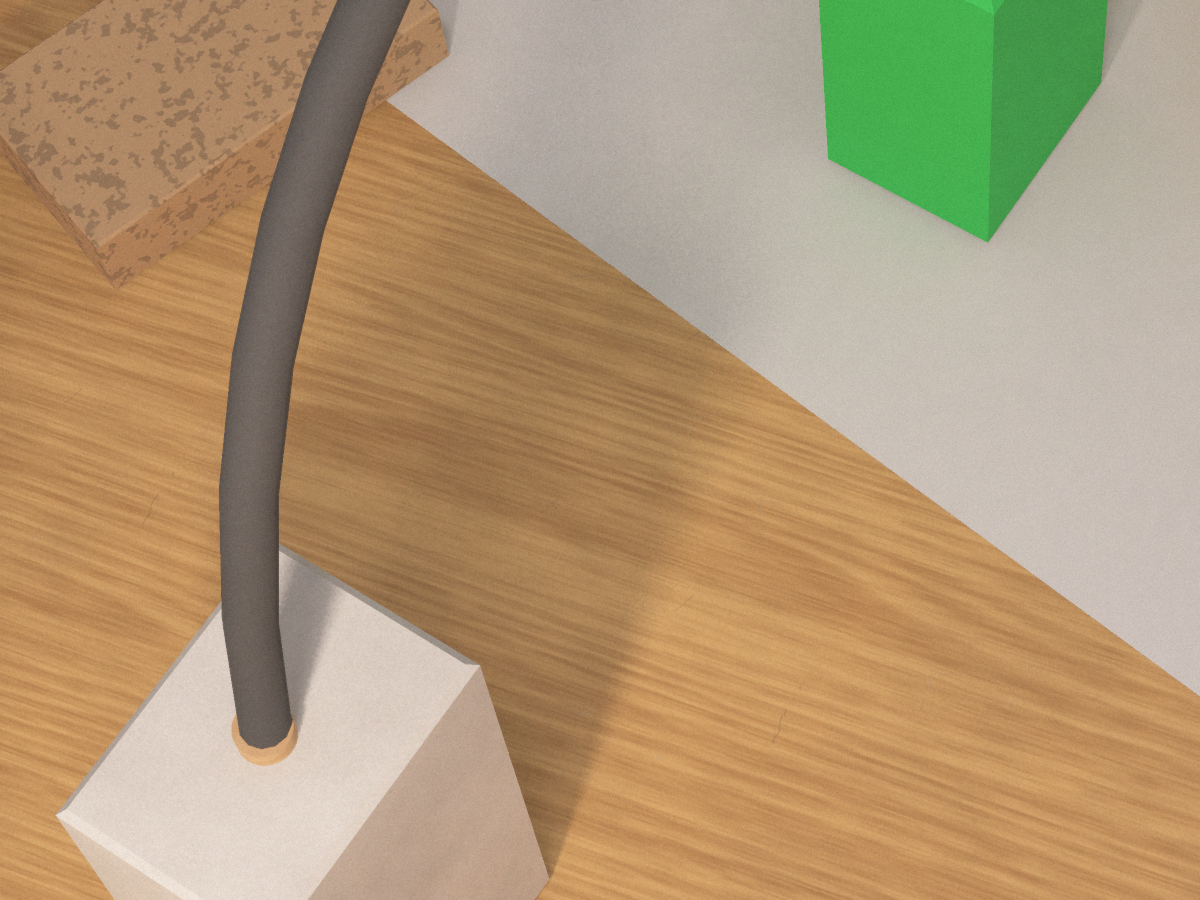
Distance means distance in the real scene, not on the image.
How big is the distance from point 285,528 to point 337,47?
0.321 meters

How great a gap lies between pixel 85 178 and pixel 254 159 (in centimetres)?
4.6

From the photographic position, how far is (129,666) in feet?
2.752

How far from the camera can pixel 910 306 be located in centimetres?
86.4

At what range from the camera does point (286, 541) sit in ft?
2.790

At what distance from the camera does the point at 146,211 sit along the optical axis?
2.859ft

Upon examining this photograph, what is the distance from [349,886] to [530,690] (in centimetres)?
15.5

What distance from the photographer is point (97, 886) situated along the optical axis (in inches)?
31.99

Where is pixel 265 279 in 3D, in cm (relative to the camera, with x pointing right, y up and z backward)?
(-5.9, 3.0, -57.0)

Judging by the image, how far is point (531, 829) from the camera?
2.516 ft

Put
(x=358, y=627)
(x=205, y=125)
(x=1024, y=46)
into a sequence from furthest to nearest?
(x=205, y=125) → (x=1024, y=46) → (x=358, y=627)

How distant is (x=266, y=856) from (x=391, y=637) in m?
0.053

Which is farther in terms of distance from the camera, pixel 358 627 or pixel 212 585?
pixel 212 585

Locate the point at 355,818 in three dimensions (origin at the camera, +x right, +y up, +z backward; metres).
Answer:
(-0.050, -0.075, -0.665)

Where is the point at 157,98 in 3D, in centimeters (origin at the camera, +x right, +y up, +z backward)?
(-12.1, 9.6, -88.7)

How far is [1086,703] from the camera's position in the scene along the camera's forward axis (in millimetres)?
810

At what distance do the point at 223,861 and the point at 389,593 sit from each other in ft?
0.610

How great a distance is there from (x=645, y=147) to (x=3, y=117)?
6.92 inches

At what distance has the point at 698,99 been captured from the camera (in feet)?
2.951

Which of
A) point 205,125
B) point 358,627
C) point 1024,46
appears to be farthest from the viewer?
point 205,125

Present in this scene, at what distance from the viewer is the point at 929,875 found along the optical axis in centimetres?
79.4
